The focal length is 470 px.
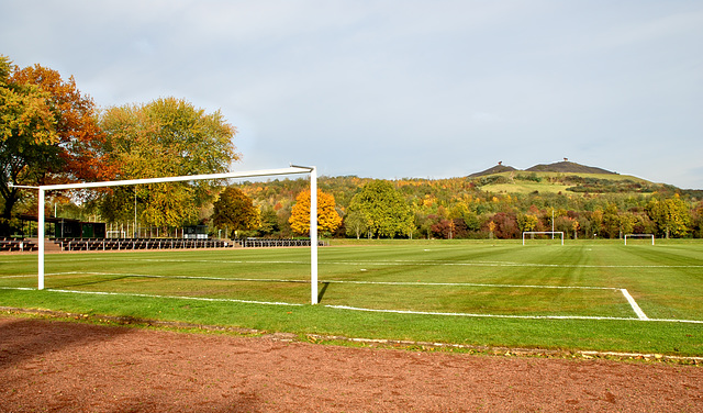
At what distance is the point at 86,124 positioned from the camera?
37031mm

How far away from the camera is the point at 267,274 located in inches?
619

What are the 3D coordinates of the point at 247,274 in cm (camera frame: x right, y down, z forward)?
(-343, 223, 1562)

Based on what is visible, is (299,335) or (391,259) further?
(391,259)

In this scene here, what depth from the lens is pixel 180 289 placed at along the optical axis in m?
11.4

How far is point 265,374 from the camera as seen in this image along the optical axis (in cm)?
479

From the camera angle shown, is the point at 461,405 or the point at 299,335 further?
the point at 299,335

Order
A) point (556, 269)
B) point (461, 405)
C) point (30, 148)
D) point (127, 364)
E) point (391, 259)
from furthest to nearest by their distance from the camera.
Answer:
1. point (30, 148)
2. point (391, 259)
3. point (556, 269)
4. point (127, 364)
5. point (461, 405)

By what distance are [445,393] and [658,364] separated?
260 cm

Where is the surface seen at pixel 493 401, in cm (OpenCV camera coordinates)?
(120, 164, 398)

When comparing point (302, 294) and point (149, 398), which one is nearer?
point (149, 398)

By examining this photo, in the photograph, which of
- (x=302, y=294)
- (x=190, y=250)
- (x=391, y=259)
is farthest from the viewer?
(x=190, y=250)

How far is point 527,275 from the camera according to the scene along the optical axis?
15.1 m

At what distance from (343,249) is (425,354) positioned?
37628mm

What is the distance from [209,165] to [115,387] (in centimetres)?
4462

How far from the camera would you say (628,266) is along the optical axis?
18.7 m

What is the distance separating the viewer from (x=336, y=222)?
2990 inches

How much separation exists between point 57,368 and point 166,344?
4.30ft

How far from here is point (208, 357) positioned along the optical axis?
5453 millimetres

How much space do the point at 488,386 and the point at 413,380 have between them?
692mm

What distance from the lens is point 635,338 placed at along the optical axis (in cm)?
599

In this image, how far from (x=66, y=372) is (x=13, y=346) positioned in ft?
5.70

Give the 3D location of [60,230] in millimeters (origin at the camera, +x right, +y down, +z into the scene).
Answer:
(-27218, 2212, 44250)
